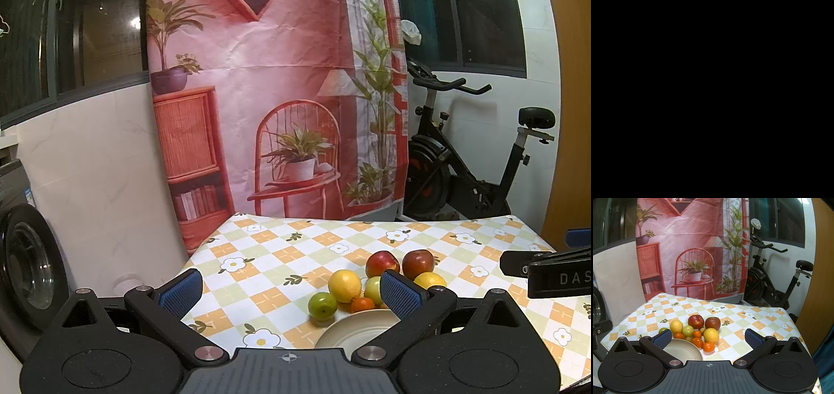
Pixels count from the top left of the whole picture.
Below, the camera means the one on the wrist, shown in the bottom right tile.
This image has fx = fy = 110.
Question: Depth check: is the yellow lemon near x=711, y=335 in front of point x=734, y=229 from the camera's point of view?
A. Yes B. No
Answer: A. Yes

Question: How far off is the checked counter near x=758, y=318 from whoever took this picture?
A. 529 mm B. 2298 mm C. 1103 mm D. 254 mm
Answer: A. 529 mm

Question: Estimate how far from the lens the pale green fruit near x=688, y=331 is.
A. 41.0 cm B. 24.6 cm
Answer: A. 41.0 cm

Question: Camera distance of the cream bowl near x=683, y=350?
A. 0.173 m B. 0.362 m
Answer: B. 0.362 m

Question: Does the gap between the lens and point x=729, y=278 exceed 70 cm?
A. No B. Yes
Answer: B. Yes

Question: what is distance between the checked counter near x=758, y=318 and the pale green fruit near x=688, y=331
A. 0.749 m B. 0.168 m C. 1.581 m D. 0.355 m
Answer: D. 0.355 m

